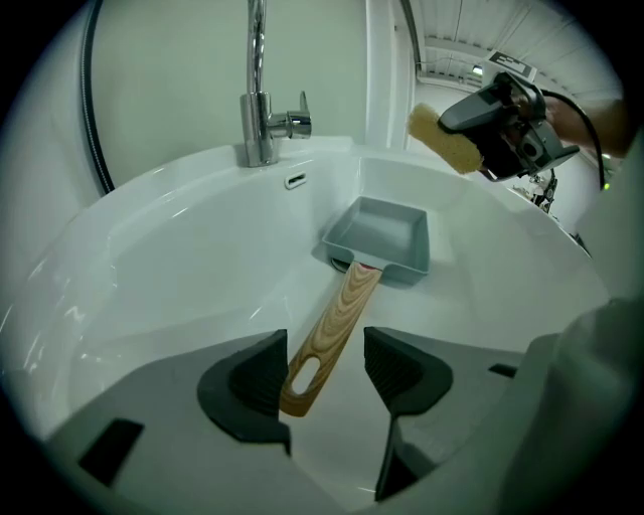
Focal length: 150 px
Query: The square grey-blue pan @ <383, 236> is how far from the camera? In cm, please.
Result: around 29.7 centimetres
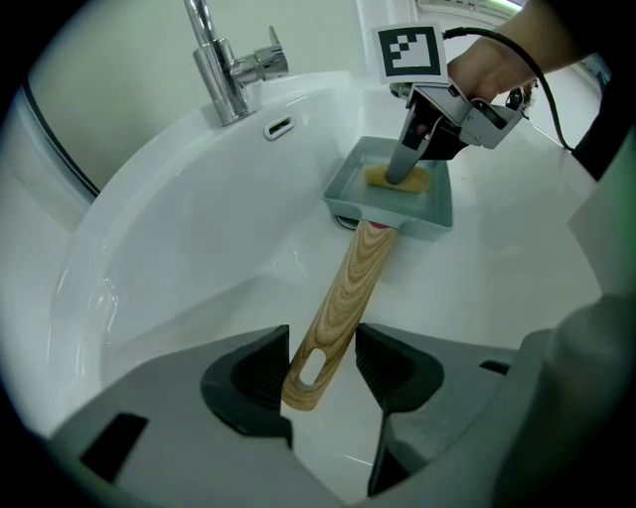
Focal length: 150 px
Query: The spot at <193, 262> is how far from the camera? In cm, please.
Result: around 11.4 centimetres
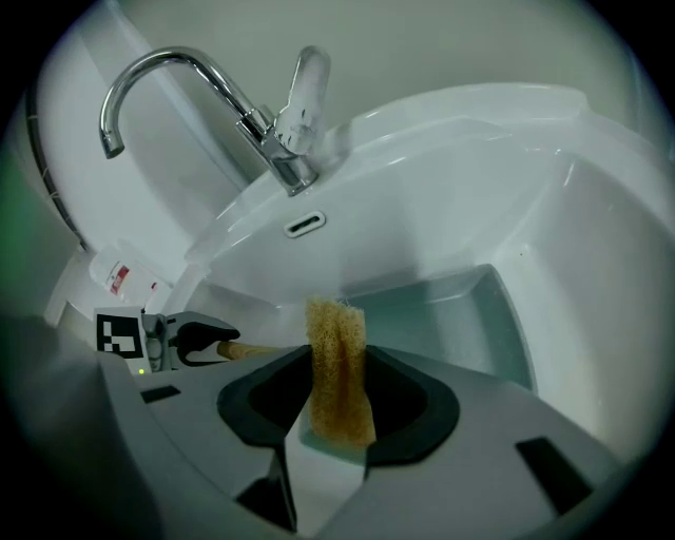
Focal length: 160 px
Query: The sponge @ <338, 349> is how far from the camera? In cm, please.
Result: around 9.8 centimetres
